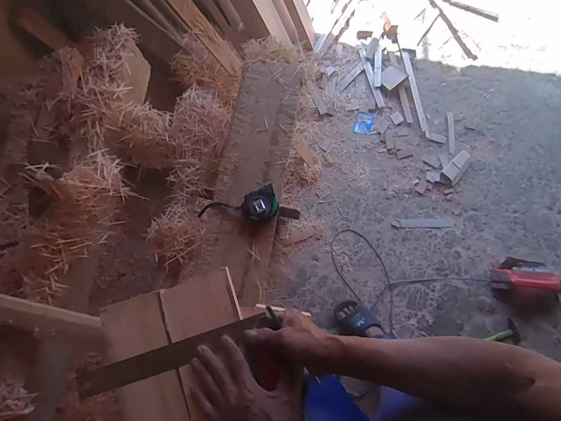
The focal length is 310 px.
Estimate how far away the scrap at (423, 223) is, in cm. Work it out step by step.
Opposite edges: (399, 223), (453, 223)
Physical size ≈ 23.3 cm
Size in the image = 453 − 399 = 54 px
Distance from the camera = focal length × physical size / size in the image = 310 × 23.3 / 54 = 133.8 cm
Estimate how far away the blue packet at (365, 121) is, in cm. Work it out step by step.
Opposite edges: (366, 112), (360, 133)
Physical size ≈ 10.4 cm
Size in the image = √((366 − 360)² + (133 − 112)²) = 22 px
Distance from the camera = focal length × physical size / size in the image = 310 × 10.4 / 22 = 146.5 cm
